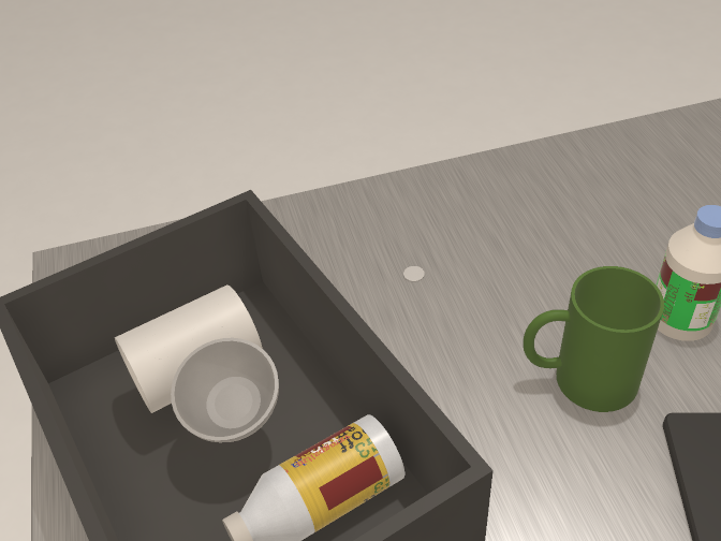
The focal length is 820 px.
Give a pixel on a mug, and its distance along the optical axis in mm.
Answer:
(596, 350), 690 mm

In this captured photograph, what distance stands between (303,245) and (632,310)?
0.368m

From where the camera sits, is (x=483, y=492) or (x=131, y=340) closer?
(x=483, y=492)

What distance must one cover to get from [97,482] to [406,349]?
312mm

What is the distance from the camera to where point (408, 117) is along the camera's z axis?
242.4cm

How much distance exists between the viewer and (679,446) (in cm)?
70.3

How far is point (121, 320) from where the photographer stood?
0.805 meters

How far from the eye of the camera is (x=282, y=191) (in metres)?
2.218

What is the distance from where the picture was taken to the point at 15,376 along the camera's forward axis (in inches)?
71.75

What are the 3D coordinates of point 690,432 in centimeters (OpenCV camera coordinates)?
(28.8, 14.1, 71.2)

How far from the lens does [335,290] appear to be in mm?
707

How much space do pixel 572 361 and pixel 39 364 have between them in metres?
0.499

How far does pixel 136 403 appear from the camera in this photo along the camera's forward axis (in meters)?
0.779

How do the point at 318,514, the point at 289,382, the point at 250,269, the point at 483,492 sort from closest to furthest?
the point at 483,492
the point at 318,514
the point at 289,382
the point at 250,269

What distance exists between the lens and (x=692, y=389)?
0.758m

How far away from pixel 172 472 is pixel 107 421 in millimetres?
90

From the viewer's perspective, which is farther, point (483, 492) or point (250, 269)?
point (250, 269)

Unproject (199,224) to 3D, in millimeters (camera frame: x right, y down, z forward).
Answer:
(-156, -44, 785)

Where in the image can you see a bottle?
(319, 484)

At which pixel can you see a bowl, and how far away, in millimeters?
[225,390], 712 millimeters
